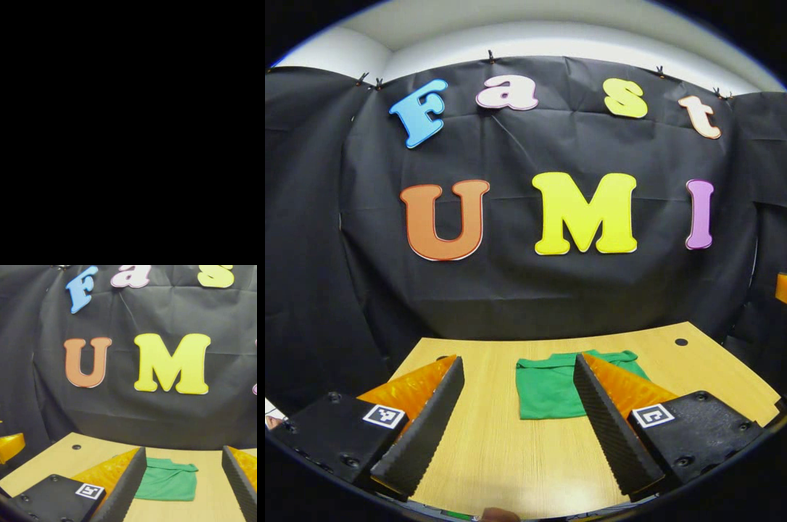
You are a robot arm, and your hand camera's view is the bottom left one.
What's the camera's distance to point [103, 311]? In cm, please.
81.5 cm
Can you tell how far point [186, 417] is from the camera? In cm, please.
75.1 cm
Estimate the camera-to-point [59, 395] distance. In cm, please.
96.5 cm
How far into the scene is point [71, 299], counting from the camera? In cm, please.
87.6 cm
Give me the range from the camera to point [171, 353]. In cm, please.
73.2 cm
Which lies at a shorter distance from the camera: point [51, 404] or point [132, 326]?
Point [132, 326]
